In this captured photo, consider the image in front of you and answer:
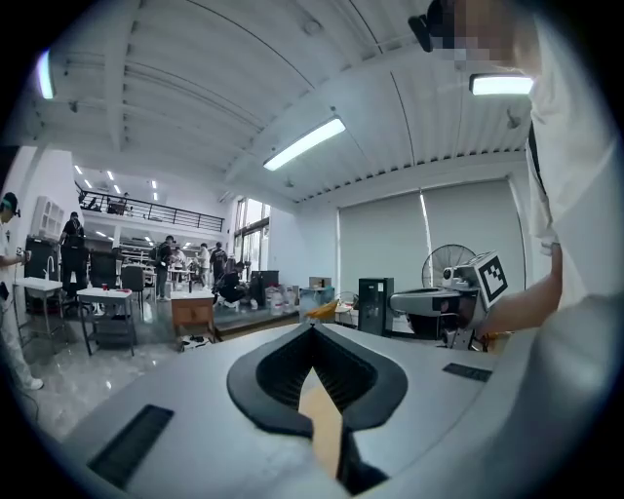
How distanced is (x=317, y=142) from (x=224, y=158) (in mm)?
1624

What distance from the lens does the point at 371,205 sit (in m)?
2.79

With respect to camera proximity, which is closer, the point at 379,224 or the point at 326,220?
the point at 379,224

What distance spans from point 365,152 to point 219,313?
13.004 ft

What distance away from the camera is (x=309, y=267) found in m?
3.46

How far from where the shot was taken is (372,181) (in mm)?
2577

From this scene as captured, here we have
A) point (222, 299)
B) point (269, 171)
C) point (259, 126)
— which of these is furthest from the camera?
point (222, 299)

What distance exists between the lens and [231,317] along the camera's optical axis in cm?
250.7

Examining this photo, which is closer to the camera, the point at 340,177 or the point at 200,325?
the point at 200,325

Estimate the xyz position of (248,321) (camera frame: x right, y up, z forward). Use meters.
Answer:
(-1.205, -1.392, 2.443)

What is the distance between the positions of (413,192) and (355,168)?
1.16 meters

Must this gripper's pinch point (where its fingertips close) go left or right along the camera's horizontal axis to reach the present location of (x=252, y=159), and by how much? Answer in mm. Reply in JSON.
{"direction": "left", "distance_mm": 890}

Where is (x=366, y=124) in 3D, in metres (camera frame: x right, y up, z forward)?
(0.656, 1.510, 1.426)

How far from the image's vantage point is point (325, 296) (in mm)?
2648

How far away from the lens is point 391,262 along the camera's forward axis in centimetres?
247.2

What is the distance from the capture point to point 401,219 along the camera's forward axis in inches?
95.12

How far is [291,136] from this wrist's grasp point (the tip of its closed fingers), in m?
2.21

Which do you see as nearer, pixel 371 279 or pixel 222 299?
pixel 371 279

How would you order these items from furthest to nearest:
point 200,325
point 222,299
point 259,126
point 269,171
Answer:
point 222,299 > point 269,171 > point 200,325 > point 259,126

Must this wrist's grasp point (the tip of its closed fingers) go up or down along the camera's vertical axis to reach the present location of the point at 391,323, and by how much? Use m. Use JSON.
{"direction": "down", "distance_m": 1.087}

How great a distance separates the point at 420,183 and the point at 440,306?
2765 mm

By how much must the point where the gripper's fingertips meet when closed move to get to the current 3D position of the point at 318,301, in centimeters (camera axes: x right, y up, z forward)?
(9.6, -93.6, 243.9)

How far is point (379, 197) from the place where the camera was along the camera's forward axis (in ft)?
8.35

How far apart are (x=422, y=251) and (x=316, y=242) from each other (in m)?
2.18

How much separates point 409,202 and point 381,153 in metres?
1.03

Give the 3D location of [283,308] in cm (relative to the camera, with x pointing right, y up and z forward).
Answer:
(-65.0, -136.8, 307.4)

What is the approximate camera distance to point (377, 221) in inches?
106.18
